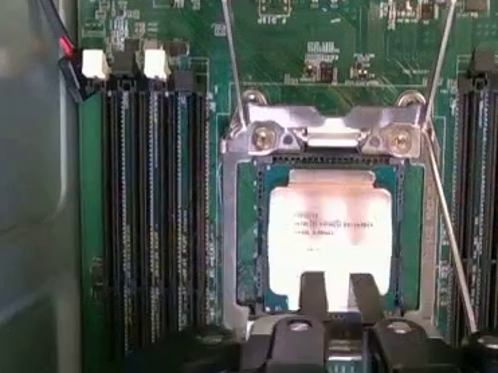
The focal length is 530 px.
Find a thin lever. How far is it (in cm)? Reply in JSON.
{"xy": [450, 234], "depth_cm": 18.7}
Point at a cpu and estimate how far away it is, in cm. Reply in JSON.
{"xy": [328, 231], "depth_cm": 18.4}
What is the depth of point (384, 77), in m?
0.19
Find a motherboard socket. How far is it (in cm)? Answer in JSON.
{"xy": [247, 234], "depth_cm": 19.1}
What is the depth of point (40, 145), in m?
0.17
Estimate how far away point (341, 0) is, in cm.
18.6
